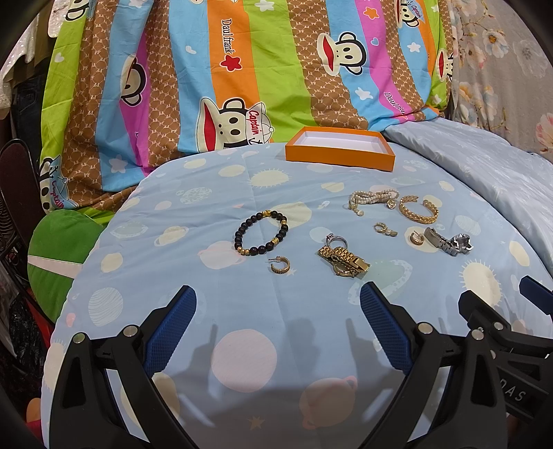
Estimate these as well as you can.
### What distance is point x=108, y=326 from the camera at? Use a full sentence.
The depth of point x=108, y=326 is 13.6 cm.

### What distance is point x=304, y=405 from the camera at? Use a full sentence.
The depth of point x=304, y=405 is 9.6 cm.

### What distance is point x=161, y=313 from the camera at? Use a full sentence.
The depth of point x=161, y=313 is 7.9 cm.

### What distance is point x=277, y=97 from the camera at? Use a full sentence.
The depth of point x=277, y=97 is 53.5 cm.

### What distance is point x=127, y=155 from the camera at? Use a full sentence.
The depth of point x=127, y=155 is 50.3 cm.

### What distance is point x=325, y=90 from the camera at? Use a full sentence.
The depth of point x=325, y=90 is 54.8 cm.

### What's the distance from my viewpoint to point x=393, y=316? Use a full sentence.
Point x=393, y=316 lies at roughly 7.6 cm from the camera.

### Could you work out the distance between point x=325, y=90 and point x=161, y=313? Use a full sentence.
The straight-line distance between point x=325, y=90 and point x=161, y=313 is 68.2 cm.

